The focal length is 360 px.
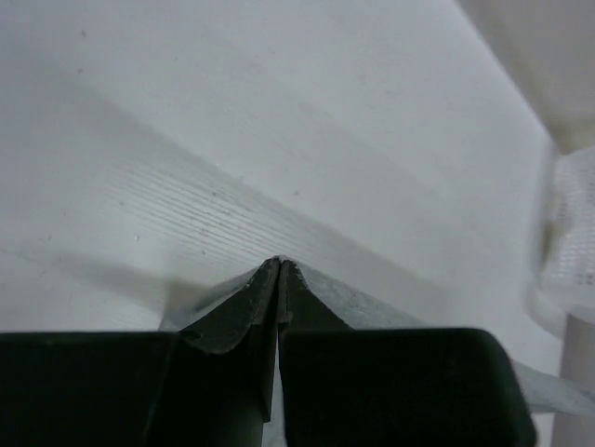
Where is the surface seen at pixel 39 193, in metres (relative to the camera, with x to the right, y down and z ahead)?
(-0.152, -0.021, 0.217)

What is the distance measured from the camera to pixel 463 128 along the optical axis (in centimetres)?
49.5

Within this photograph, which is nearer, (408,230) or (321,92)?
(321,92)

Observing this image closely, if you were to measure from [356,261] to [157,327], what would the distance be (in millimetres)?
202

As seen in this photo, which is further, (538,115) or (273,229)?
(538,115)

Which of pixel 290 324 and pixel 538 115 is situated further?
pixel 538 115

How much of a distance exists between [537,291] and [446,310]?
29.1 centimetres

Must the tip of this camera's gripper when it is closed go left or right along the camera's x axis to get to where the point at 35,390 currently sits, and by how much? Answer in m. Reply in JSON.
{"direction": "left", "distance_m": 0.017}

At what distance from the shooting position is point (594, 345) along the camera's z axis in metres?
0.72

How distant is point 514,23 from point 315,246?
468 mm

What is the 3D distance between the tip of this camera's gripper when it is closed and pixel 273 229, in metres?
0.17

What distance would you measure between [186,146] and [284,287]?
19.3 centimetres

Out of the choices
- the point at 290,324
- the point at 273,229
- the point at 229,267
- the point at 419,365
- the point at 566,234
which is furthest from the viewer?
the point at 566,234

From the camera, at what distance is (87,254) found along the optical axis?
23.1cm

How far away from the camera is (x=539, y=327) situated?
0.64m

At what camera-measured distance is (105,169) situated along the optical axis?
0.781ft

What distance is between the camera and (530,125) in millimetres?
624

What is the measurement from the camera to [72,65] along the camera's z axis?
0.23 m

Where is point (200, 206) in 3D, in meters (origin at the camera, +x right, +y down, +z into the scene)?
(-0.069, -0.017, 0.275)

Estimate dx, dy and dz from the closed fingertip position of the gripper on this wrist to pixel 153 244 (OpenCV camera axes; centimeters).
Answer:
(-9.2, -0.5, 10.6)

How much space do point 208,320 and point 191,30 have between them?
0.852 feet

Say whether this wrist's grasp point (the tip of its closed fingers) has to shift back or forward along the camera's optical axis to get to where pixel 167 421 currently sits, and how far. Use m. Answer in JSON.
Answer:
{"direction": "back", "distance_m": 0.117}

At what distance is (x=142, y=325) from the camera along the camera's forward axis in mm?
251

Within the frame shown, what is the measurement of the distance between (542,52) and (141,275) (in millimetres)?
646

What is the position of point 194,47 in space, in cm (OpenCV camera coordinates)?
(-7.3, -13.7, 27.4)

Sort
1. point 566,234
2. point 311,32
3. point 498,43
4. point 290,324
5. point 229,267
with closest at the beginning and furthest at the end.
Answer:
1. point 290,324
2. point 229,267
3. point 311,32
4. point 498,43
5. point 566,234

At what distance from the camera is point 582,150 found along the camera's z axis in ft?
2.19
